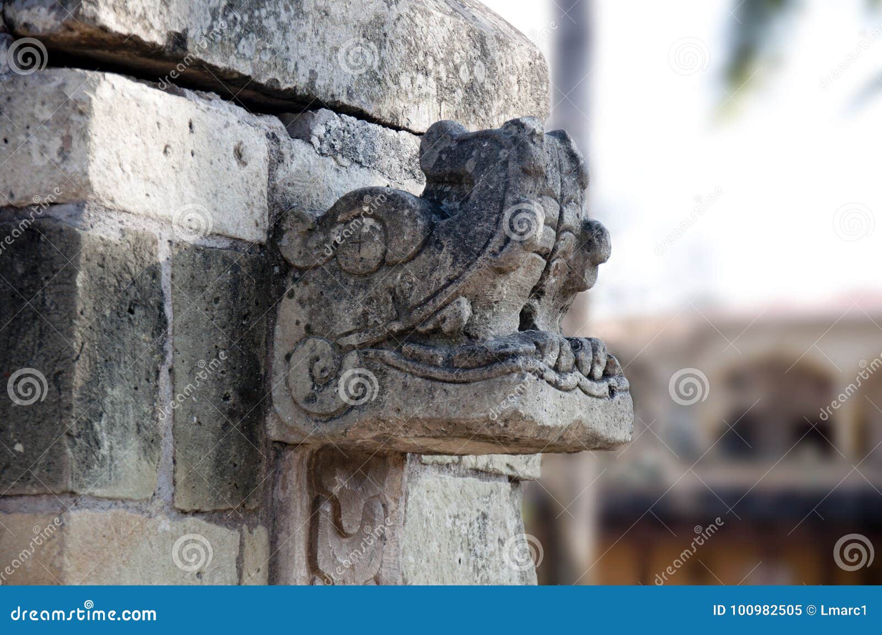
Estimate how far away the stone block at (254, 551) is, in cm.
232.6
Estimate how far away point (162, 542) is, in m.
2.062
